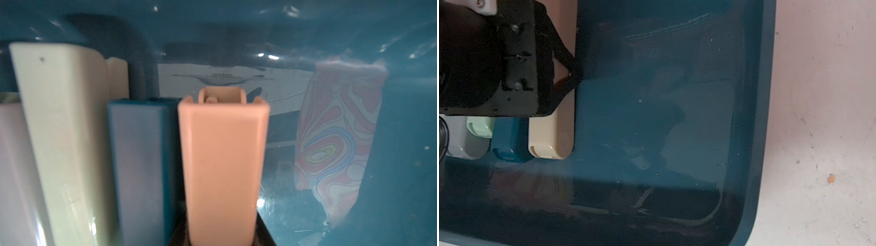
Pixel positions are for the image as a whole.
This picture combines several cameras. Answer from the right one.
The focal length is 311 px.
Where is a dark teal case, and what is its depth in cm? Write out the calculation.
Pixel: (503, 149)
Edges: (492, 141), (526, 141)
Size in pixels = 526 - 492 = 34 px
Physical size ≈ 2.9 cm
Distance = focal length × physical size / size in pixels = 311 × 2.9 / 34 = 26.5 cm
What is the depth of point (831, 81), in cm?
24.5
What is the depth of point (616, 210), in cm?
27.3
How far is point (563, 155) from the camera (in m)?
0.282
